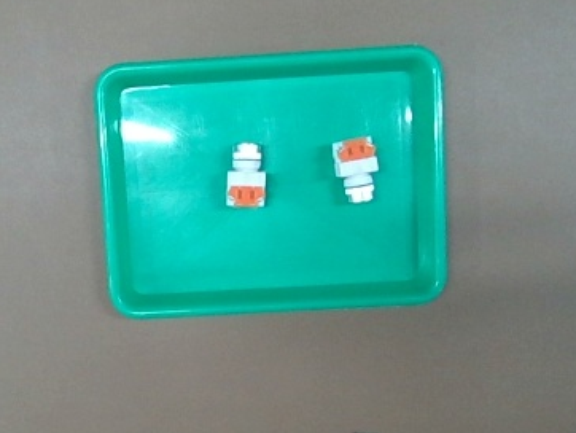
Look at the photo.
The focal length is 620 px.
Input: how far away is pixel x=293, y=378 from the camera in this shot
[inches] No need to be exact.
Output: 26 inches
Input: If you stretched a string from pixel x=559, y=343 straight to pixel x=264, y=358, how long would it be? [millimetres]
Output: 308 millimetres
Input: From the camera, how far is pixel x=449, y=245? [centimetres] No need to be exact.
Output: 66 centimetres
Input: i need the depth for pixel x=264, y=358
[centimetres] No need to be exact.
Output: 65 centimetres
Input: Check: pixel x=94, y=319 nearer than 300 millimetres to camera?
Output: no
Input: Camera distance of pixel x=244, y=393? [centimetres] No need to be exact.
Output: 65 centimetres
